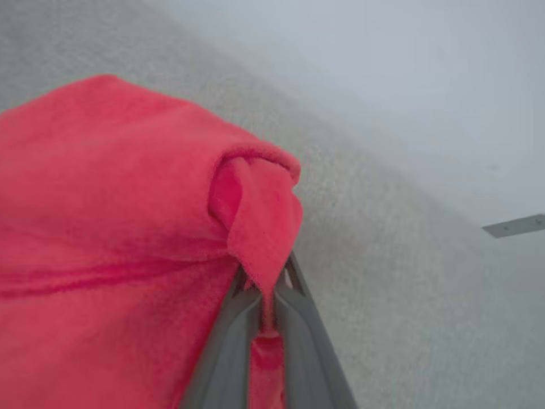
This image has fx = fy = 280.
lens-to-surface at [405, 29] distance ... 0.247m
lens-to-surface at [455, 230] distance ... 0.261m
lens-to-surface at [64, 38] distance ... 0.211m
